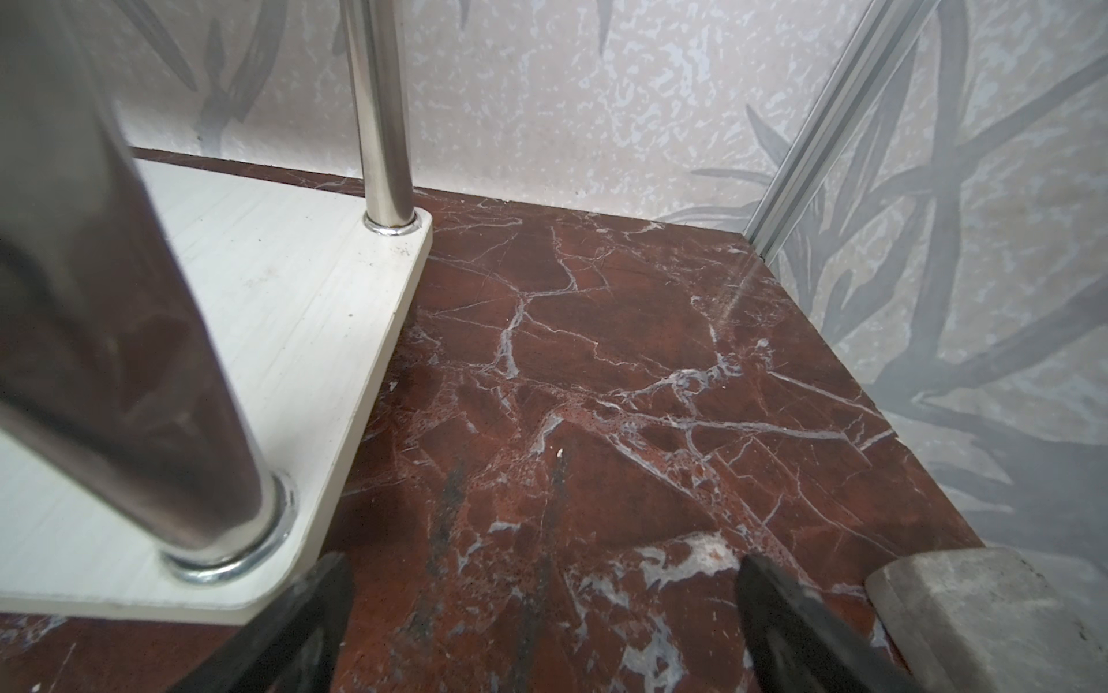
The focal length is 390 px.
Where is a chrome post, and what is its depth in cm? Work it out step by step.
Location: (375, 51)
Edges: (357, 118), (404, 113)
Apparent span = sqrt((404 - 357)**2 + (118 - 113)**2) = 47 px
Real span ~ 2.2 cm
Depth = focal length * real span / apparent span = 390 * 2.2 / 47 = 18.3 cm
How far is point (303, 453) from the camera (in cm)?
12.2
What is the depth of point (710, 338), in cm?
30.9
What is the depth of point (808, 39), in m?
0.363
